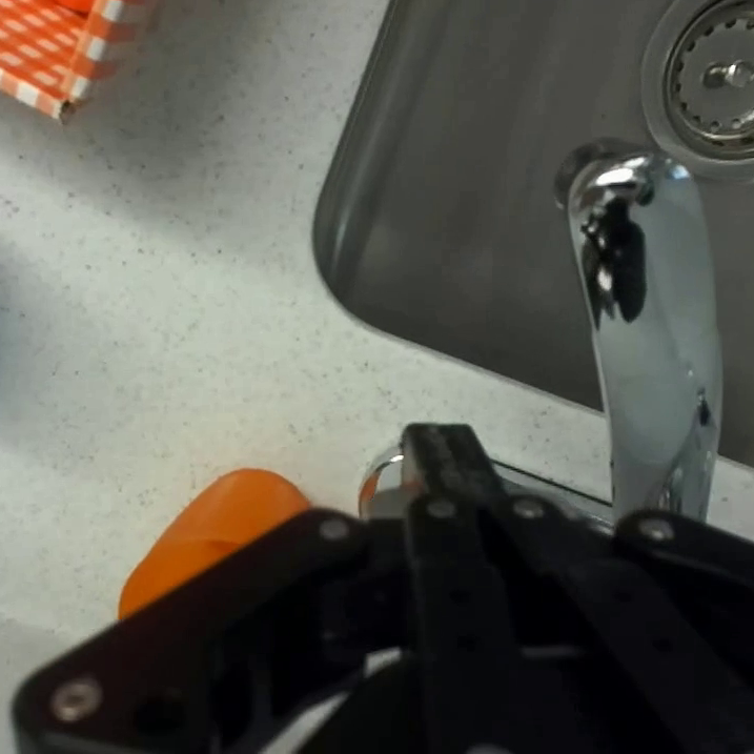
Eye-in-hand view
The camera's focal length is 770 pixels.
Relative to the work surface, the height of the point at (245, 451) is 0 cm.
